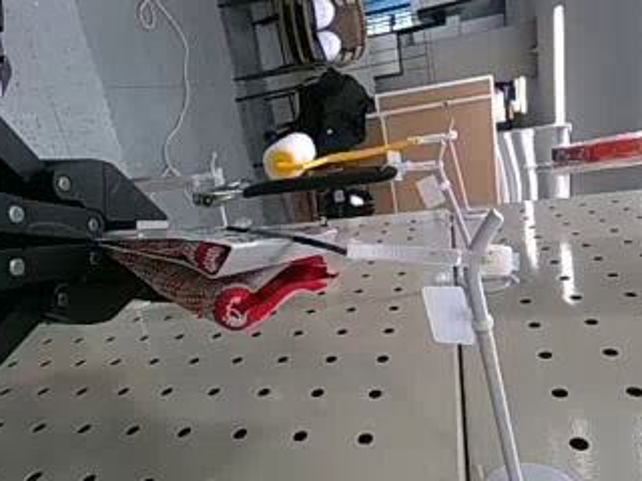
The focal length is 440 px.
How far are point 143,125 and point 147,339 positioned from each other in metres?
2.058

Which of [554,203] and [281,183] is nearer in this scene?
[281,183]

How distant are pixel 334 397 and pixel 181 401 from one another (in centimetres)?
8.2

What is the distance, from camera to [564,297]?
0.257 m

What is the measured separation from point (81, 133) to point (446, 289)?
6.582 ft

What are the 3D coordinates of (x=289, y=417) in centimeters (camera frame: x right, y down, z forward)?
(-1.4, 8.2, 20.3)

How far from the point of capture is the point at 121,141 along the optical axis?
6.510 feet

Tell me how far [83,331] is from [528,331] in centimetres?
31.8

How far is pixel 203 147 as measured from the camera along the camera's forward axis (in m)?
2.597

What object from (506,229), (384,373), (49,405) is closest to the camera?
(384,373)

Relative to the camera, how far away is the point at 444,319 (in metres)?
0.122

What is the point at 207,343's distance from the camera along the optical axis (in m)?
0.287

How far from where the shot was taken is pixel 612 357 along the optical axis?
0.647 ft

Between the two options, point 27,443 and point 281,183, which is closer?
point 27,443

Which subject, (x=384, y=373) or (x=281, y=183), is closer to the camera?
(x=384, y=373)

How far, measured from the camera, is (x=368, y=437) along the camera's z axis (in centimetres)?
18.5

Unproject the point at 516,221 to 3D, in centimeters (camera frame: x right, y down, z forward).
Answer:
(18.8, -1.8, 40.8)

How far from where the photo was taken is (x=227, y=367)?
0.255 metres

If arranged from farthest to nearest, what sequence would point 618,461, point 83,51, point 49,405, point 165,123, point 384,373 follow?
point 165,123 > point 83,51 > point 49,405 > point 384,373 > point 618,461

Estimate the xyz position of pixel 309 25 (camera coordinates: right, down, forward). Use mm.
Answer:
(-68, -1384, 2781)

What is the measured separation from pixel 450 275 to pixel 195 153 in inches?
94.48

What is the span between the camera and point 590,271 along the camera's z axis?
0.924ft

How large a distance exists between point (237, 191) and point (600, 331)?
0.789ft
